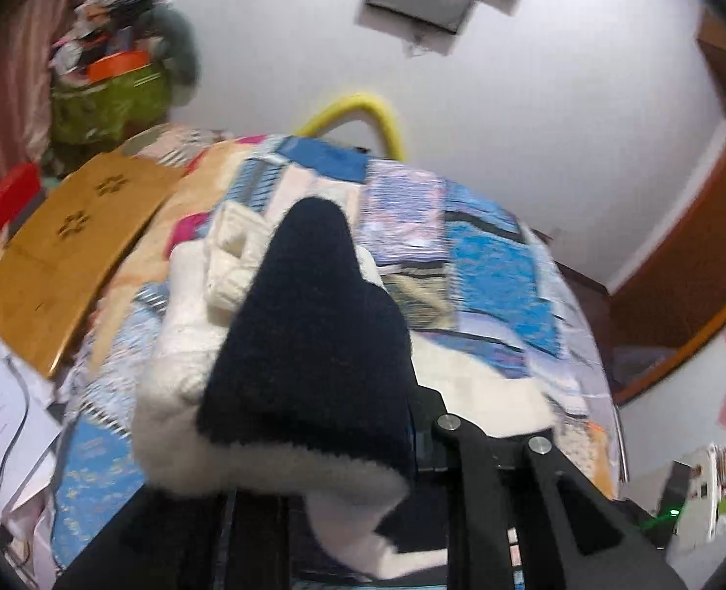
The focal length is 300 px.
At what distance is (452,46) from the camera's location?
88.3 centimetres

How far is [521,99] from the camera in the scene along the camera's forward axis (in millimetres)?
1007

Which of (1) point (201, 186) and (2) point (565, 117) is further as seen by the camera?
(2) point (565, 117)

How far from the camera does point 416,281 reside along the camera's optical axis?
470mm

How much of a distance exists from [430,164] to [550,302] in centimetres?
104.9

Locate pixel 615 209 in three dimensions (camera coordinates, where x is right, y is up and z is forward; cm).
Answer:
(158.3, 53.0, 132.6)

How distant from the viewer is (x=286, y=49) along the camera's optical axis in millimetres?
935

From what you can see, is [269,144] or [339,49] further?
[339,49]

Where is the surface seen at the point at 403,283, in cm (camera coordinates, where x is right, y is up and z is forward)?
(6.3, 1.9, 46.7)

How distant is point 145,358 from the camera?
10.07 inches

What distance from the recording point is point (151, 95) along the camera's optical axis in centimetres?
87.2

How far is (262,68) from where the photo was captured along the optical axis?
99.7 centimetres

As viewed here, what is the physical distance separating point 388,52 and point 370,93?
215mm

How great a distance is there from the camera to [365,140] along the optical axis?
4.160 ft

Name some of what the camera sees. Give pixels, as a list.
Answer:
- sweater [309,345]

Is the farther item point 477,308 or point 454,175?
point 454,175

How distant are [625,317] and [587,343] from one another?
1684 mm

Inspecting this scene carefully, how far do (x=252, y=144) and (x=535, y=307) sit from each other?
0.68m
